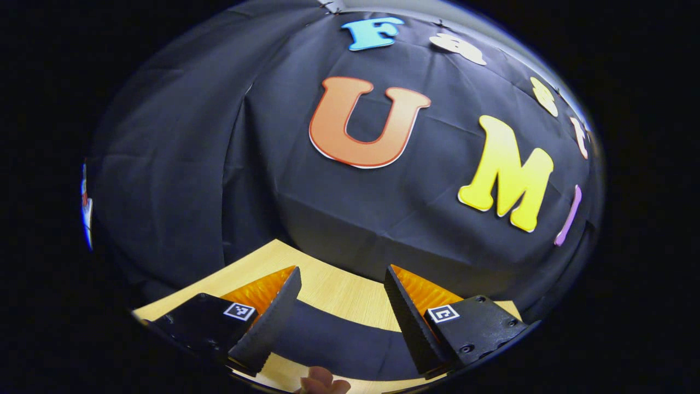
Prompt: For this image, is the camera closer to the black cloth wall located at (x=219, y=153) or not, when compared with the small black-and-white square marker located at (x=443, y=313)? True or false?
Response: False

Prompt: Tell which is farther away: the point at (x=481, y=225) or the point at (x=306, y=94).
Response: The point at (x=306, y=94)

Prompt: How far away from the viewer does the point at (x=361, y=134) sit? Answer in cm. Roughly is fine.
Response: 43 cm

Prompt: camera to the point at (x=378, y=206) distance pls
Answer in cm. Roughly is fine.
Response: 44 cm

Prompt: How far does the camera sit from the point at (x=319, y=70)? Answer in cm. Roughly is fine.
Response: 45 cm

